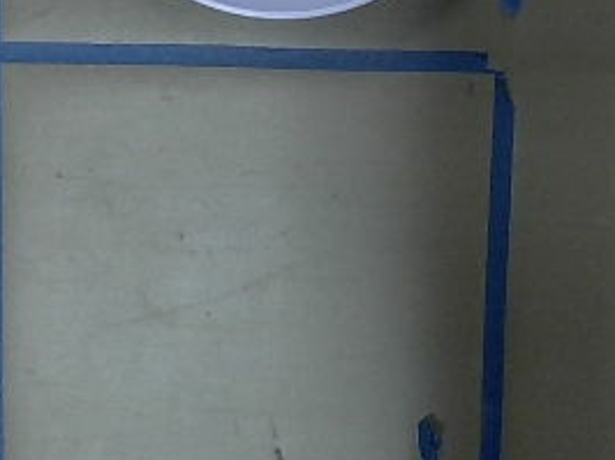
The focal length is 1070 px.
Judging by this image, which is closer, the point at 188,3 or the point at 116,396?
the point at 188,3

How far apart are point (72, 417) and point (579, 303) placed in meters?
0.249

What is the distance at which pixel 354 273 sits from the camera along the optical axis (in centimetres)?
51.4

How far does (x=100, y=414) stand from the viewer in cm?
53.4

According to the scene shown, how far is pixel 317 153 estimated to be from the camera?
501mm

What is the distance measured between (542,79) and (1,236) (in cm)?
26.5

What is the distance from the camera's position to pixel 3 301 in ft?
1.714

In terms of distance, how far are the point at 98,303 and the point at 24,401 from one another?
0.061m

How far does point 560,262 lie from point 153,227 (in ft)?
0.635

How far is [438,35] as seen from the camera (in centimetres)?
48.7

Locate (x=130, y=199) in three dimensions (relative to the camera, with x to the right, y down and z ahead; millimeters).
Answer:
(-83, -15, 509)

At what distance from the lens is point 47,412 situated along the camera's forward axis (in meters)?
0.534

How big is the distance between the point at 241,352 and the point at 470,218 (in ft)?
0.417

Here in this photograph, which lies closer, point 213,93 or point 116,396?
point 213,93

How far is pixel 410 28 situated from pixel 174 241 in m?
0.150

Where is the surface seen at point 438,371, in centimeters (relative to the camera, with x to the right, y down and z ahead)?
(6.3, 6.7, 52.4)

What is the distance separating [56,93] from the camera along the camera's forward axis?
0.499 metres

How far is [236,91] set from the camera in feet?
1.627

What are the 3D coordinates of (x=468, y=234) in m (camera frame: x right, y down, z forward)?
(0.076, 0.002, 0.508)

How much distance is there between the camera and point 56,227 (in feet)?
1.685

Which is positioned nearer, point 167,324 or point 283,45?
point 283,45
